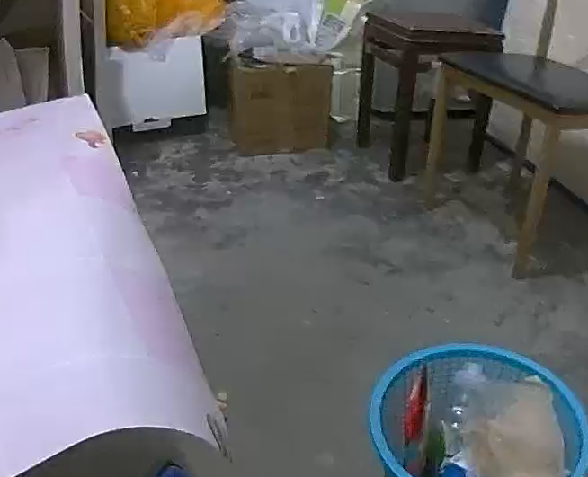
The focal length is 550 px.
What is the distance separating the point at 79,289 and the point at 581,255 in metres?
1.256

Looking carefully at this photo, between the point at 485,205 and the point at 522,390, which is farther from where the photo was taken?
the point at 485,205

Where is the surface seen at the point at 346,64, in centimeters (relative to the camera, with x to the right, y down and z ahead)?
(15.8, -59.4, 182.9)

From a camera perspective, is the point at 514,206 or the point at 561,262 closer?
the point at 561,262

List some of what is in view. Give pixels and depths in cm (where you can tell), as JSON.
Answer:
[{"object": "dark stool", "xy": [434, 28], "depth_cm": 134.7}, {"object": "wooden chair", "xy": [568, 101], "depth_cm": 93.9}, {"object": "blue mesh waste basket", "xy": [480, 454]}]

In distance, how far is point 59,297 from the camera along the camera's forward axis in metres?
0.295

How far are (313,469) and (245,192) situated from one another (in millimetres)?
875

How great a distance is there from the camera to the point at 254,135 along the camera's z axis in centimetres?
164.4

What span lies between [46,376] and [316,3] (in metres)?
2.054

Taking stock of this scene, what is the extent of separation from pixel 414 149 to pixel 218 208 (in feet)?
2.191

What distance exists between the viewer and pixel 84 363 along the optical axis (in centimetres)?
24.7

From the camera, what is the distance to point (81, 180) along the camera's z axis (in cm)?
43.2

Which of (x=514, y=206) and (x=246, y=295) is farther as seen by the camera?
(x=514, y=206)

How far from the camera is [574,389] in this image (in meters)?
0.854

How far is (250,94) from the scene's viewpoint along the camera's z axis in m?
1.597

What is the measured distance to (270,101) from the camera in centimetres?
160.2

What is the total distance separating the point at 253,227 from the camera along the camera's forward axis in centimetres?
131.7

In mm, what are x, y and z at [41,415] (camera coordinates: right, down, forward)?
(-113, 71, 217)
